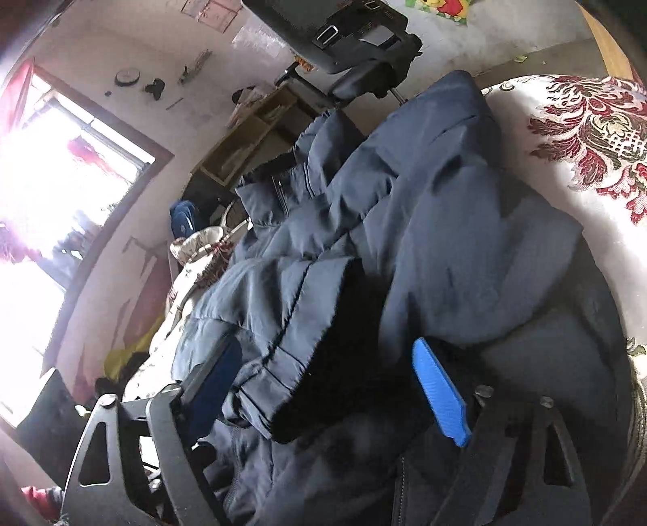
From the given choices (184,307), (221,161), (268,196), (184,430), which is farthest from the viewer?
(221,161)

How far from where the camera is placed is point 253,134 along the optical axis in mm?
1092

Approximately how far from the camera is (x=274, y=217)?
1.158 ft

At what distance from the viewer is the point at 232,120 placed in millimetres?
1343

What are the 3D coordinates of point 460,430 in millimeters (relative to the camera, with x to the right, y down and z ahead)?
(38, 44, 51)

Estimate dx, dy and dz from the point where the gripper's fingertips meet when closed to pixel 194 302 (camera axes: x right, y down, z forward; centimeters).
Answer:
(-30.5, 3.0, 38.6)

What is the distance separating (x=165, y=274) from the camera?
3.213 ft

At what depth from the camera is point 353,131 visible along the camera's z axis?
273 millimetres

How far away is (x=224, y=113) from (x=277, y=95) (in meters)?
0.463

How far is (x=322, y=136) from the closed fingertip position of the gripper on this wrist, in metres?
0.254

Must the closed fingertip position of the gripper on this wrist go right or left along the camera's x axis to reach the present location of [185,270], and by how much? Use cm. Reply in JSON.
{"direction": "left", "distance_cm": 43.0}

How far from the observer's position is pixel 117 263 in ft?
2.739

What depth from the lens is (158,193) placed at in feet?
3.375

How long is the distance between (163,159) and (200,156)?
244mm

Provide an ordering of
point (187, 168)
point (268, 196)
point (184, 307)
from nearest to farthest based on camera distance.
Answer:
point (268, 196)
point (184, 307)
point (187, 168)

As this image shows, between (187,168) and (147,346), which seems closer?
(147,346)

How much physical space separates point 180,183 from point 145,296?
0.634 metres

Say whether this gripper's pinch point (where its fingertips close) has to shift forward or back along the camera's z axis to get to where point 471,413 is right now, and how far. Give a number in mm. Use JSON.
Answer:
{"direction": "back", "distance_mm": 77}

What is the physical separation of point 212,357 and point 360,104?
1.829 meters

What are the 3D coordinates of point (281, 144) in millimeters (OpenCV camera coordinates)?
(-349, -1009, 1738)

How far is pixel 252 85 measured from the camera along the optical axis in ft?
4.573

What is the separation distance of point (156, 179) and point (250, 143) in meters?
0.553

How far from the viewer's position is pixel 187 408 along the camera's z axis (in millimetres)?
61

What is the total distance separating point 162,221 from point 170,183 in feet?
0.767

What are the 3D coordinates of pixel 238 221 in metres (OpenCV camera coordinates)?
(-0.292, -0.171, 0.781)

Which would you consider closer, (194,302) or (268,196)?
(268,196)
